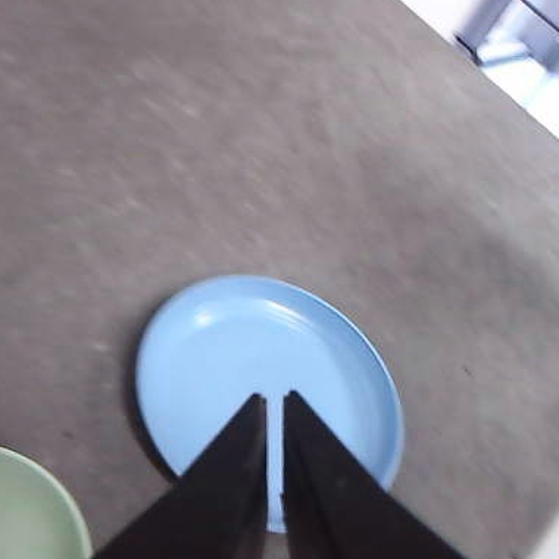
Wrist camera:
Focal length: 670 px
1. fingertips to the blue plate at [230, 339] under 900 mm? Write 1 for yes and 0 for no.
1
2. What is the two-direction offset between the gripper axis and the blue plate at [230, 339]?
left 36 mm, down 173 mm
